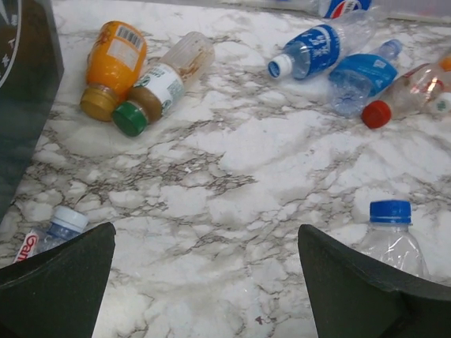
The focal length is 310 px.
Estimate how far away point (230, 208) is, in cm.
38.6
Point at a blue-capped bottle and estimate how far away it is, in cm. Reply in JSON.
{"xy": [362, 76], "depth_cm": 46.5}
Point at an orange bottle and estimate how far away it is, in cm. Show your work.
Position in the image: (116, 58)
Endpoints: (89, 115), (132, 27)
Size in the image = sqrt((132 - 89)^2 + (115 - 27)^2) = 98 px
Physical size: about 12.3 cm
Depth = focal length * physical size / size in the image = 310 * 12.3 / 98 = 38.9 cm
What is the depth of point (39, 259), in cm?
9.9
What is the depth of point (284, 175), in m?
0.422
